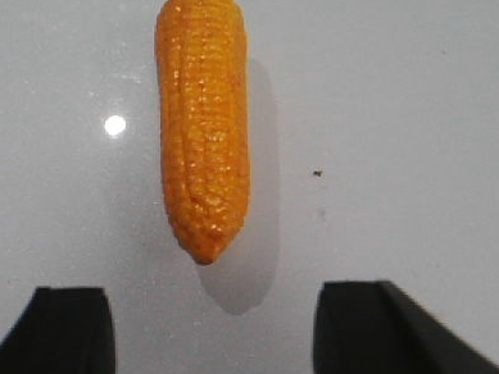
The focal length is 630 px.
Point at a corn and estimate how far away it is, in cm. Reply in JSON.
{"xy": [200, 44], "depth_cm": 28.7}
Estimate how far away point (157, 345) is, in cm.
27.5
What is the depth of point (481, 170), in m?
0.292
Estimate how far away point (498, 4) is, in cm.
33.0
